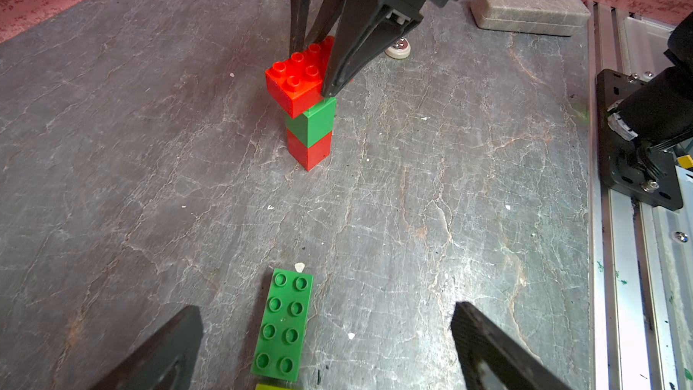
- alignment offset from the gripper axis to the dark green oblong lego brick at [310, 126]: left by 13mm, up by 23mm
- the dark green oblong lego brick at [310, 126] z distance from camera: 212mm
